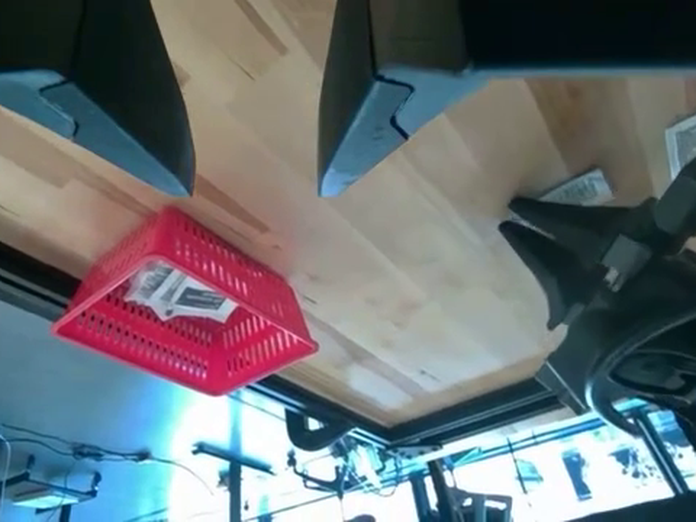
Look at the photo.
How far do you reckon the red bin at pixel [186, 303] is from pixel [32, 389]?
About 223 centimetres.
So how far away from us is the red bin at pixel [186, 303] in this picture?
About 33 centimetres.
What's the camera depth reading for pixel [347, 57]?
About 7 centimetres.
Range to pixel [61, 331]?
About 28 centimetres.
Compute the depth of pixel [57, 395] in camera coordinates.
About 210 centimetres.
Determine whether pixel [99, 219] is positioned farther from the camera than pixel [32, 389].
Nope.
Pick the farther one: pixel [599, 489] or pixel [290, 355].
Pixel [599, 489].
